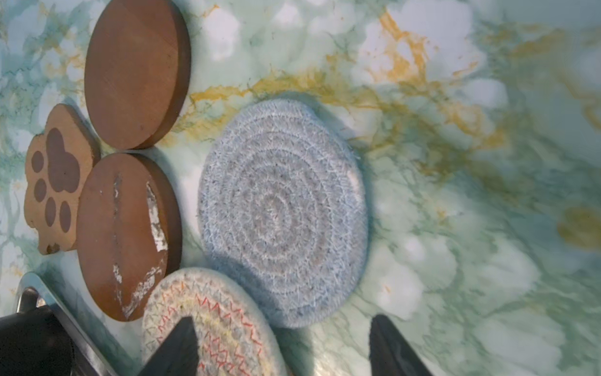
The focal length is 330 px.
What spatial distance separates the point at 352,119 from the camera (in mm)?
153

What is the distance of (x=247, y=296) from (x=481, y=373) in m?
0.104

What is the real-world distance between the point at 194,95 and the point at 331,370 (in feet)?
0.538

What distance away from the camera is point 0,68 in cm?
34.7

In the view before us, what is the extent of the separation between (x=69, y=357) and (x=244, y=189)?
0.755ft

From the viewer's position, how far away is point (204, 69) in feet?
0.640

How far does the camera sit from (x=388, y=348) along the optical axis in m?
0.085

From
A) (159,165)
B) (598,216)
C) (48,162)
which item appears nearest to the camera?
(598,216)

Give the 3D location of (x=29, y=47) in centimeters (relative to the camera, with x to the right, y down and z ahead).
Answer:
(-28.7, -14.0, 31.1)

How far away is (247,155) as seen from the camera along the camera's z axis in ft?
0.576

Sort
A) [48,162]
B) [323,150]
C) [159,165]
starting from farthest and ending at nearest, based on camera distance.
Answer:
[48,162] > [159,165] > [323,150]

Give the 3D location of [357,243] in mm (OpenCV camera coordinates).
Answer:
(25, 22, 149)

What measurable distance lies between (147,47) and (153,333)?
173mm

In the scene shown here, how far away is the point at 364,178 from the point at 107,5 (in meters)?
0.227

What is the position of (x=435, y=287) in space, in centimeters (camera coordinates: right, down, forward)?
(5.5, 3.7, 14.1)

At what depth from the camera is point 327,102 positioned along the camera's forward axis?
0.519ft

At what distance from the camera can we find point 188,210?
20.8 cm

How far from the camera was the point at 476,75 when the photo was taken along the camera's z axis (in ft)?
0.421

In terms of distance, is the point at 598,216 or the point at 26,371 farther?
the point at 26,371

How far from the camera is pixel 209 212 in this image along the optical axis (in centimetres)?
19.2

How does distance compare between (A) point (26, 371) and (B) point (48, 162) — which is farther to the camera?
(B) point (48, 162)

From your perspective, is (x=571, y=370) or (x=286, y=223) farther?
(x=286, y=223)

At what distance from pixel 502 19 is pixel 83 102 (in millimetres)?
301
